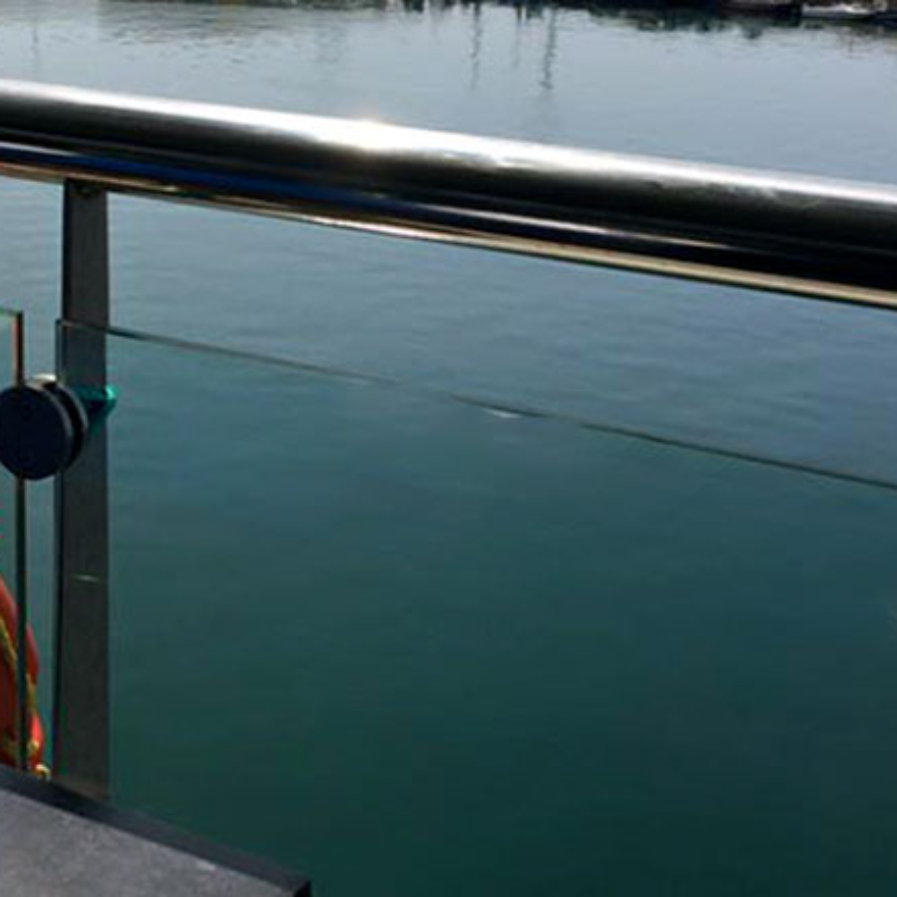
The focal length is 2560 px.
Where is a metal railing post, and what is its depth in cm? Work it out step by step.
Position in the image: (78, 510)
Opposite edges: (84, 186), (84, 792)
Span in pixels = 792 - 186 = 606 px
Real span ≈ 52.3 cm
Distance = focal length × real span / span in pixels = 2560 × 52.3 / 606 = 220.9 cm
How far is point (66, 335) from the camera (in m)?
2.144
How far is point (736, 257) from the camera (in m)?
1.835
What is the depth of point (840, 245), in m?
1.798
